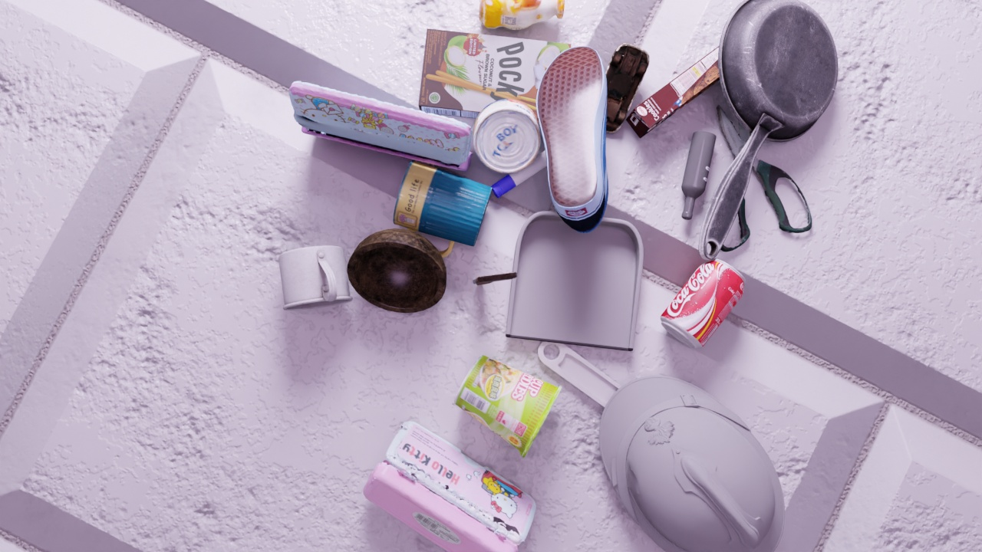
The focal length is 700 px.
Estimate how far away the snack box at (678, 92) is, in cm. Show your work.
Opposite edges: (629, 126), (718, 60)
Actual size parallel to the image plane: about 14.2 cm
Apparent size = sqrt((718 - 629)^2 + (126 - 60)^2) = 111 px
Depth = focal length * actual size / apparent size = 700 * 14.2 / 111 = 89.5 cm
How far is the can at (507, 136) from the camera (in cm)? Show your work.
Opposite edges: (507, 99), (507, 174)
Actual size parallel to the image plane: about 9.4 cm
Apparent size = 174 - 99 = 75 px
Depth = focal length * actual size / apparent size = 700 * 9.4 / 75 = 87.7 cm
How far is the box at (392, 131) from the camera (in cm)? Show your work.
Opposite edges: (290, 102), (471, 148)
Actual size parallel to the image plane: about 22.5 cm
Apparent size = sqrt((471 - 290)^2 + (148 - 102)^2) = 187 px
Depth = focal length * actual size / apparent size = 700 * 22.5 / 187 = 84.2 cm
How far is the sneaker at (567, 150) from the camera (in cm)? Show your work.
Opposite edges: (573, 47), (575, 230)
Actual size parallel to the image plane: about 22.5 cm
Apparent size = sqrt((575 - 573)^2 + (230 - 47)^2) = 183 px
Depth = focal length * actual size / apparent size = 700 * 22.5 / 183 = 86.1 cm
